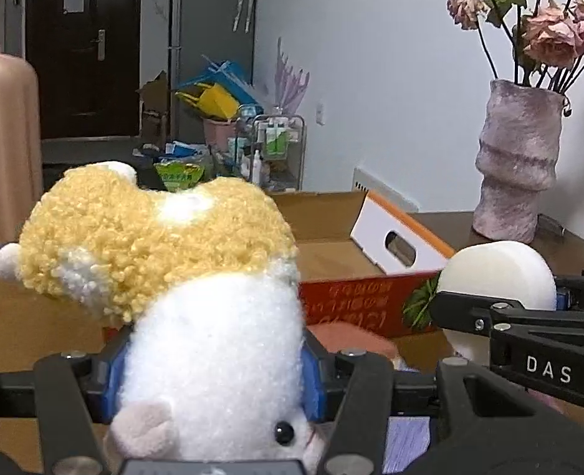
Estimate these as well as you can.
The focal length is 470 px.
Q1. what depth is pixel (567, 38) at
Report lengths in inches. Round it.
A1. Roughly 16 inches from the viewpoint.

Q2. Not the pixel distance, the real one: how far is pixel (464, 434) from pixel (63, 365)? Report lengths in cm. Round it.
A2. About 8 centimetres.

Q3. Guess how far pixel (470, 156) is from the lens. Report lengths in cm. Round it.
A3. About 109 centimetres.

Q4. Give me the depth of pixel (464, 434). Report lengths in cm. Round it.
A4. I'd estimate 7 centimetres.

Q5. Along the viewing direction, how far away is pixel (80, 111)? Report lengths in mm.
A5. I'd say 4297 millimetres.

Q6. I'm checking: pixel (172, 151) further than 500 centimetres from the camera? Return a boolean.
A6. false

